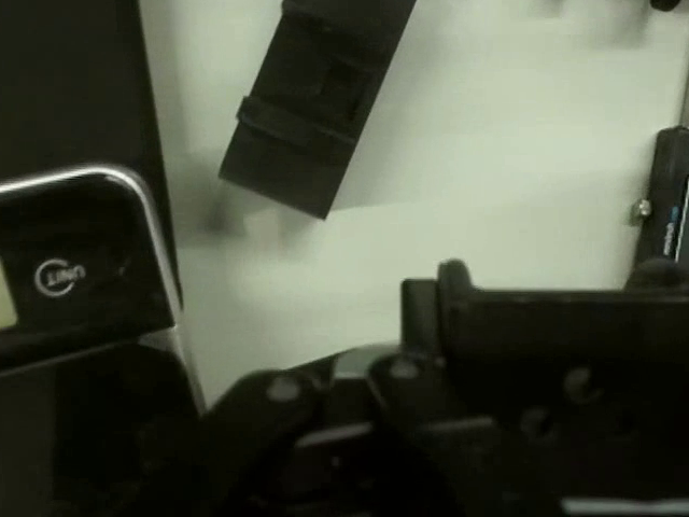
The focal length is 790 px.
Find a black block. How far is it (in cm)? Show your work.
Position in the image: (348, 1)
Edges: (266, 57), (374, 102)
Apparent span = sqrt((374 - 266)^2 + (102 - 57)^2) = 117 px
True span: about 3.4 cm
Depth = focal length * true span / apparent span = 790 * 3.4 / 117 = 23.0 cm
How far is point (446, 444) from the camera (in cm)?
9.8
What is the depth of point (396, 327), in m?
0.275
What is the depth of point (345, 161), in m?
0.235
